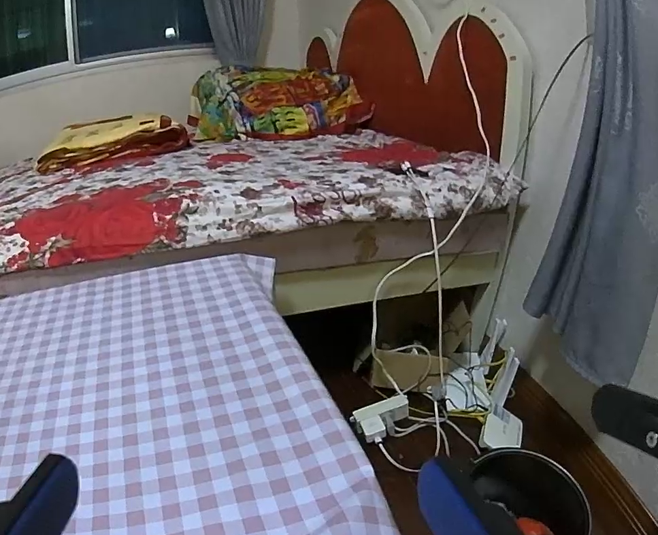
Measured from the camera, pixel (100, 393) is 370 mm away.
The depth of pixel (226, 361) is 429 mm.
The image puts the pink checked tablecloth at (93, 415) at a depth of 341 mm.
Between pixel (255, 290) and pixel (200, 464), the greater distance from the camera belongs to pixel (255, 290).
